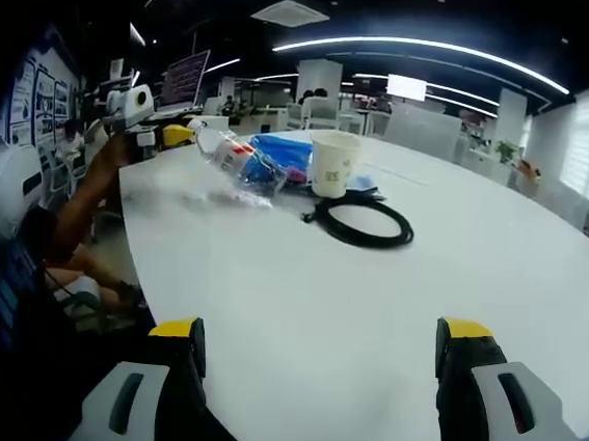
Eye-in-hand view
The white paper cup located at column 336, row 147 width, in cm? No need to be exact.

It's about 6 centimeters across.

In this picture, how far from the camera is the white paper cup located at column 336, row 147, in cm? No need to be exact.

About 27 centimeters from the camera.

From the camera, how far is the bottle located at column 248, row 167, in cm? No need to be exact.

Roughly 29 centimeters from the viewpoint.

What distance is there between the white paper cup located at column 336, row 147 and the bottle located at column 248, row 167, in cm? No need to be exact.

Estimated: 12 centimeters.

